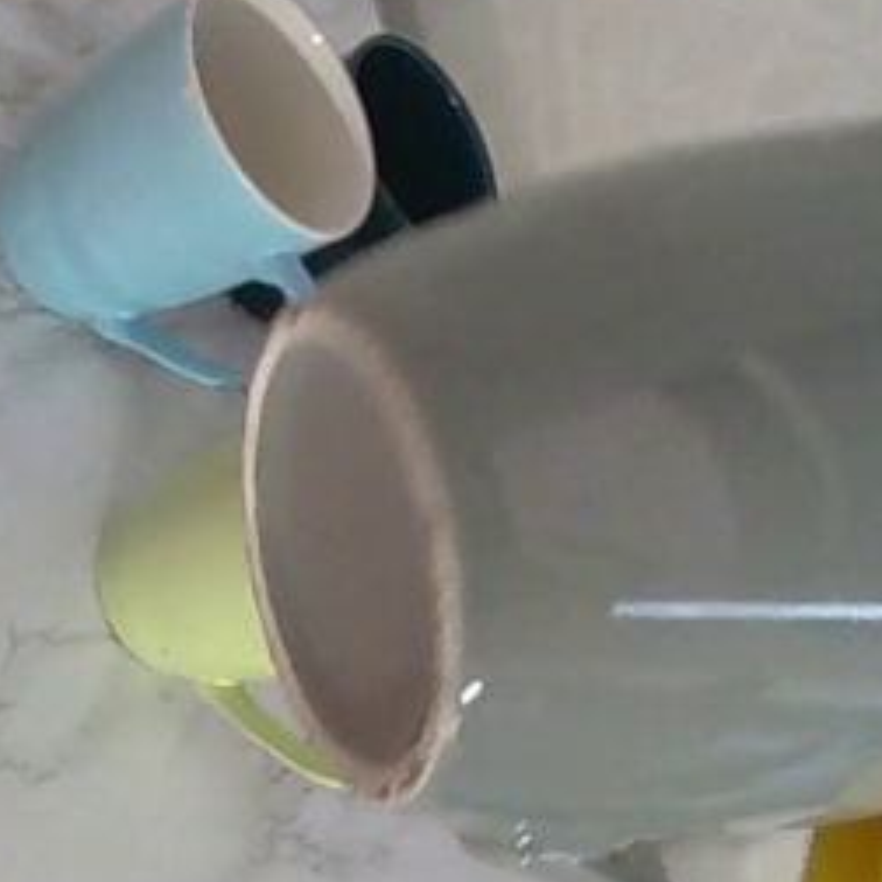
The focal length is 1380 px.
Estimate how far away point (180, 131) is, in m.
0.376
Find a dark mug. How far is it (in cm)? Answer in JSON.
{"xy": [432, 159], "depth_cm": 53.1}
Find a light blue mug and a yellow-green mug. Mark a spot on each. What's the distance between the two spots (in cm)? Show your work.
Light blue mug: at (208, 152), depth ≈ 37.4 cm
Yellow-green mug: at (176, 554), depth ≈ 40.9 cm
Difference in the image plane ≈ 11.1 cm
Depth difference = 40.9 - 37.4 = 3.5 cm
Straight-line distance = √(difference in the image plane² + depth difference²) = √(11.1² + 3.5²) = 11.6 cm
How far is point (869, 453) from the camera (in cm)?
10.9
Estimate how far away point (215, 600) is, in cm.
40.1
